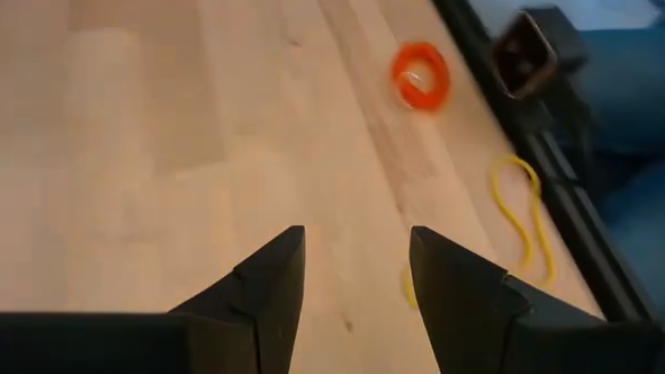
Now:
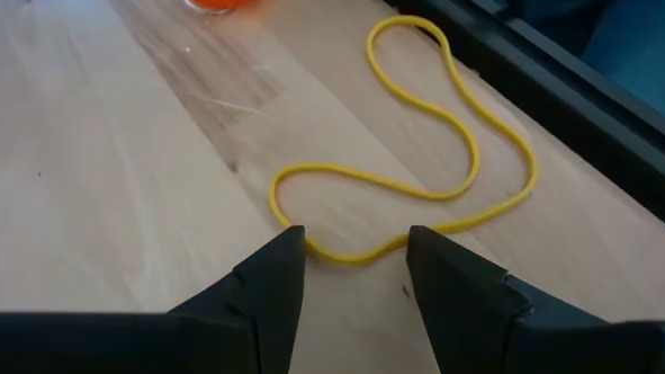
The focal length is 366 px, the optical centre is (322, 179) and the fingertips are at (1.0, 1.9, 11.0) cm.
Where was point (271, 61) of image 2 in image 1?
[435, 153]
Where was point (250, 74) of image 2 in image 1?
[421, 156]
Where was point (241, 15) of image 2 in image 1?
[424, 115]
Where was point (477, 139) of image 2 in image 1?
[533, 250]
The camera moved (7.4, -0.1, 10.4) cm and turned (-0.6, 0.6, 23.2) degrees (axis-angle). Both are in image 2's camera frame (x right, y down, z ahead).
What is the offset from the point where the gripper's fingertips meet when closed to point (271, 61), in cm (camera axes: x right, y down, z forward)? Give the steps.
In image 1: (435, 153)
Lens distortion: small
With the camera's turn undone = (435, 153) rotated by (0.6, -0.6, -23.2) degrees = (411, 108)
Disparity in x = 411 − 271 = 140 px
Pixels from centre = 411 − 322 = 89 px
Depth = (focal length × move right − pixels from centre × move ahead) / disparity = (366 × 7.4 − 89 × 10.4) / 140 = (2708.4 − 925.6) / 140 = 1782.8 / 140 = 12.7 cm
Right of the camera = (x − centre x) × depth / focal length = (271 − 322) × 12.7 / 366 = -1.8 cm
Down from the camera = (y − centre y) × depth / focal length = (61 − 179) × 12.7 / 366 = -4.1 cm
From the fingertips = (right, down, depth) − fingertips = (-1.8, -4.1, 12.7) − (1.0, 1.9, 11.0) = (-2.8, -6.0, 1.7) cm
Between the fingers? no
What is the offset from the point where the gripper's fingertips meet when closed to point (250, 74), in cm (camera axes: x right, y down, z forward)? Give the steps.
In image 1: (421, 156)
Lens distortion: small
With the camera's turn undone = (421, 156) rotated by (0.6, -0.6, -23.2) degrees = (399, 116)
Disparity in x = 399 − 250 = 149 px
Pixels from centre = 399 − 322 = 77 px
Depth = (focal length × move right − pixels from centre × move ahead) / disparity = (366 × 7.4 − 77 × 10.4) / 149 = (2708.4 − 800.8) / 149 = 1907.6 / 149 = 12.8 cm
Right of the camera = (x − centre x) × depth / focal length = (250 − 322) × 12.8 / 366 = -2.5 cm
Down from the camera = (y − centre y) × depth / focal length = (74 − 179) × 12.8 / 366 = -3.7 cm
From the fingertips = (right, down, depth) − fingertips = (-2.5, -3.7, 12.8) − (1.0, 1.9, 11.0) = (-3.5, -5.6, 1.8) cm
Between the fingers? no
